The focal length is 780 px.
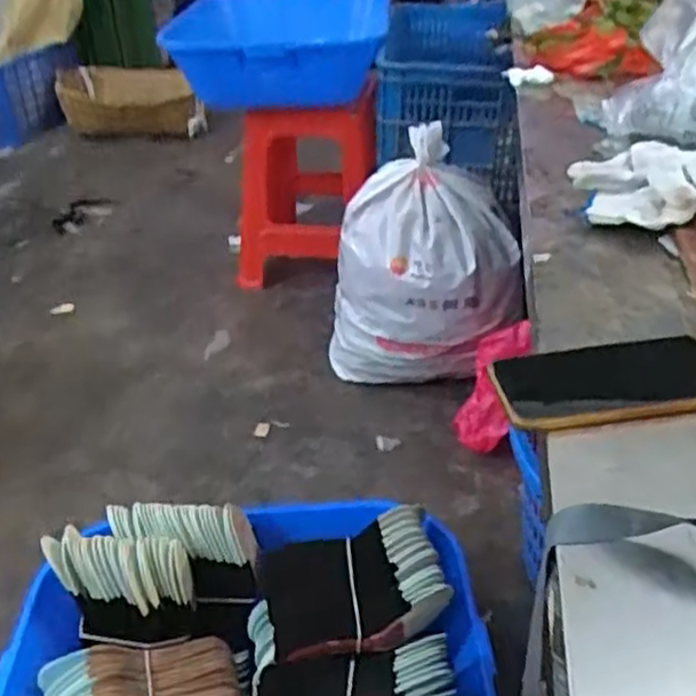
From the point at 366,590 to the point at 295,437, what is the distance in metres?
0.588

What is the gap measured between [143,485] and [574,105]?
110.6 cm

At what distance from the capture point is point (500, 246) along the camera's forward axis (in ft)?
4.930

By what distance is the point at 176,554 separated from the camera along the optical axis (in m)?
1.055

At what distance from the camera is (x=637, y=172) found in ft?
2.549

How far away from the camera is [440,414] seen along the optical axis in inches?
68.81

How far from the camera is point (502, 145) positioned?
5.534 feet

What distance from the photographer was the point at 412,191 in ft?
5.073

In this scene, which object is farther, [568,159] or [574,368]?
[568,159]

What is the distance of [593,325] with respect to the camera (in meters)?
0.636

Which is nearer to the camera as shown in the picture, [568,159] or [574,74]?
[568,159]

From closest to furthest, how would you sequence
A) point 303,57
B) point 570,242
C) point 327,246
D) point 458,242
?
point 570,242 < point 458,242 < point 303,57 < point 327,246

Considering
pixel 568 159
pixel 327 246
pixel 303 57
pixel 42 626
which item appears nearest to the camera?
pixel 568 159

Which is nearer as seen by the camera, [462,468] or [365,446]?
[462,468]

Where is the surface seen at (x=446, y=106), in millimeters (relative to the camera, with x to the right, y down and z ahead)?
(199, -487, 1581)

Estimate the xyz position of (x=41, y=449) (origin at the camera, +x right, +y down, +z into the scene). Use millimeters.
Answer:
(-668, 222, 1702)

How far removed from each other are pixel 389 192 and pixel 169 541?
807mm

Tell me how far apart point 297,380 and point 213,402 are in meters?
0.196

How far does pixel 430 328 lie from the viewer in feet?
5.230

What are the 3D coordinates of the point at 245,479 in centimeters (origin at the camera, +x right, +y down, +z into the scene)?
(-20.1, 25.7, 153.0)

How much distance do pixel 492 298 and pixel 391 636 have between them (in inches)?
30.61

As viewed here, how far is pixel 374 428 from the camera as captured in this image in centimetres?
169.8

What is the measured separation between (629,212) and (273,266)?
1386 mm
